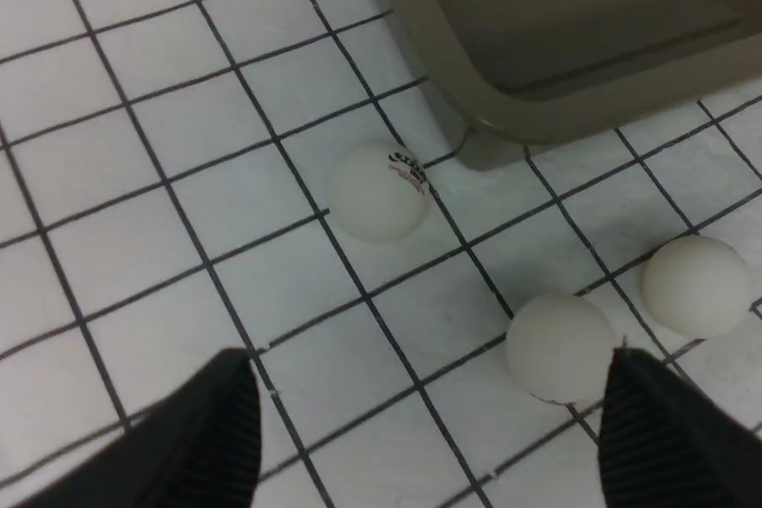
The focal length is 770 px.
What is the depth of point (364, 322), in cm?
30.4
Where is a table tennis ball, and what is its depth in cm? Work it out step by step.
Pixel: (698, 285)
Opposite edges: (660, 248), (736, 325)
Apparent size = sqrt((736 - 660)^2 + (325 - 248)^2) = 108 px
True size ≈ 4.1 cm
Distance = focal length * true size / apparent size = 770 * 4.1 / 108 = 29.2 cm
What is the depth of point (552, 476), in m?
0.29
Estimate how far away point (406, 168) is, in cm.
29.8
